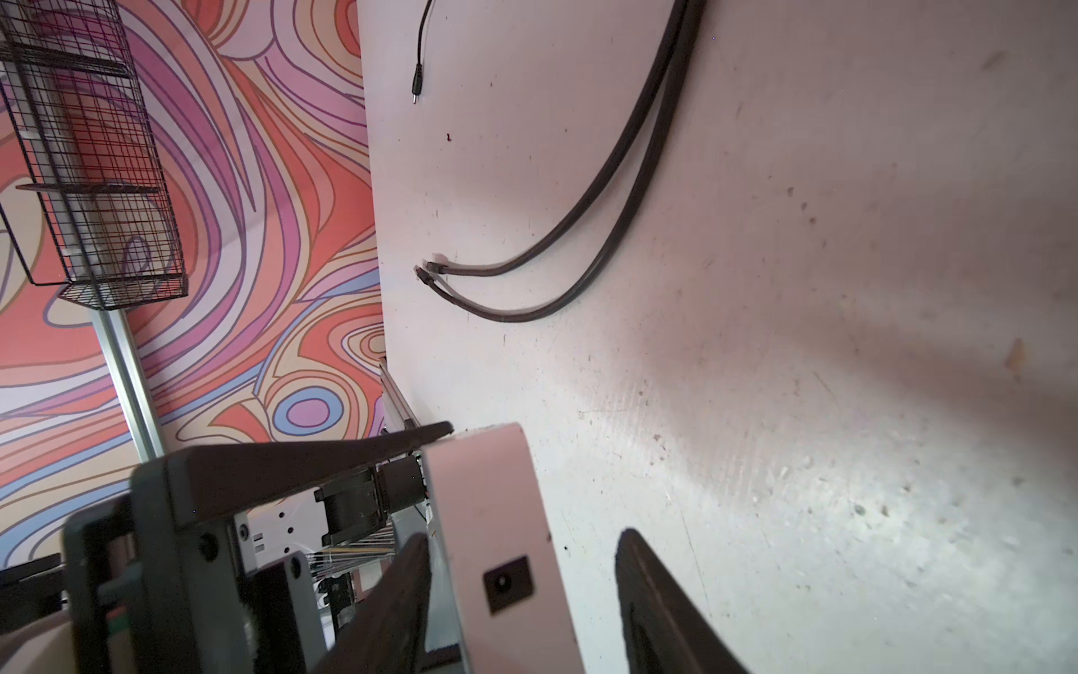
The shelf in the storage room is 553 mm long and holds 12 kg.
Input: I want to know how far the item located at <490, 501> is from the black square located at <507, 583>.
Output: about 0.6 inches
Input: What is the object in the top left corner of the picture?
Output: It is a black wire mesh basket or rack.
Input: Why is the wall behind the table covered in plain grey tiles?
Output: It isn't; it has colourful swirls
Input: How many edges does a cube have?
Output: A cube has twelve edges.
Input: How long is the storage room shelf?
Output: 553 mm
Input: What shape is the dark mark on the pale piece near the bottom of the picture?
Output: Roughly square
